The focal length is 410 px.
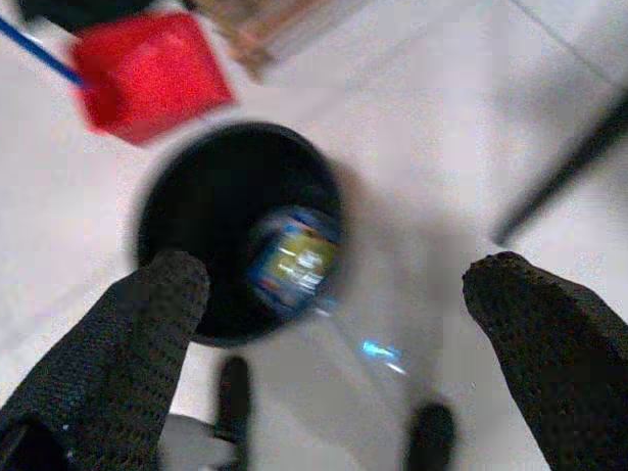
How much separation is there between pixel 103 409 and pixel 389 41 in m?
0.76

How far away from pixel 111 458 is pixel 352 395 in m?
0.60

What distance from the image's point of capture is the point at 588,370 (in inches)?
2.71

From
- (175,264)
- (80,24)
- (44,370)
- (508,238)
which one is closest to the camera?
(44,370)

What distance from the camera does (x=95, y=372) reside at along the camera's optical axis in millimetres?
61

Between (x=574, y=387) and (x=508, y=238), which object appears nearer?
(x=574, y=387)

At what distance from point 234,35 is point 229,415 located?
61.2 cm

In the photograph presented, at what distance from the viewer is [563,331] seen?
75mm

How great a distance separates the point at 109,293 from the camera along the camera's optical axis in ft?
0.25

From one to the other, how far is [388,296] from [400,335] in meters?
0.06

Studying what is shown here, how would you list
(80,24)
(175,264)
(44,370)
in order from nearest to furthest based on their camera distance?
1. (44,370)
2. (175,264)
3. (80,24)

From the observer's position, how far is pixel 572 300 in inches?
2.89

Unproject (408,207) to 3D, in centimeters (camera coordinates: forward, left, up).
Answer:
(64.7, -14.7, 4.3)

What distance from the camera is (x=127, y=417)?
6.7 cm

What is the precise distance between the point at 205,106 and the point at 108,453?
0.78 metres

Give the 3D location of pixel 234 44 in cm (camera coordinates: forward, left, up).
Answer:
(68.8, 13.4, 32.0)

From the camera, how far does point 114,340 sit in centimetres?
6.6

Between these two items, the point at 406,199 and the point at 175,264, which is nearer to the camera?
the point at 175,264

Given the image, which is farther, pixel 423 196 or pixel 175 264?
pixel 423 196

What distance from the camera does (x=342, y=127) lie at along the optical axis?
2.308 feet

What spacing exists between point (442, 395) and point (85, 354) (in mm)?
605

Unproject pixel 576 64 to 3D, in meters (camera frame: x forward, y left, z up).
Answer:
(0.621, -0.394, 0.257)

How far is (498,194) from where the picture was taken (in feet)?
2.00
